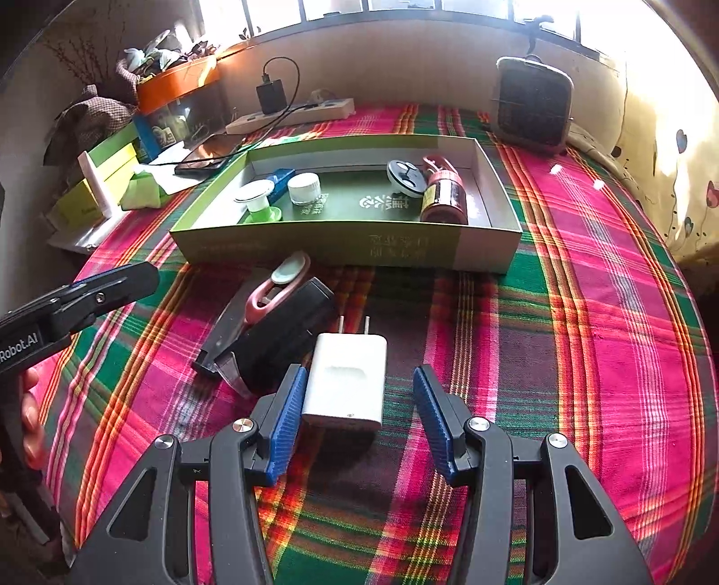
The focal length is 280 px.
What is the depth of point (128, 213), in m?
0.319
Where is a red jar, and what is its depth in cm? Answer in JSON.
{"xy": [444, 198], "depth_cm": 15.9}
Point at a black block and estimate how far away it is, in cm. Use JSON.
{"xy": [279, 342], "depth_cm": 12.2}
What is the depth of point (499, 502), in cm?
4.5
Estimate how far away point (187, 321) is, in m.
0.165
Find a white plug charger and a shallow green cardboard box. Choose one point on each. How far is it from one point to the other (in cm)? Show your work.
White plug charger: at (348, 382), depth: about 10.8 cm
Shallow green cardboard box: at (314, 245), depth: about 16.5 cm
Difference in the image plane: about 7.0 cm
Depth difference = 16.5 - 10.8 = 5.7 cm
Total distance = sqrt(difference in the image plane^2 + depth difference^2) = sqrt(7.0^2 + 5.7^2) = 9.0 cm
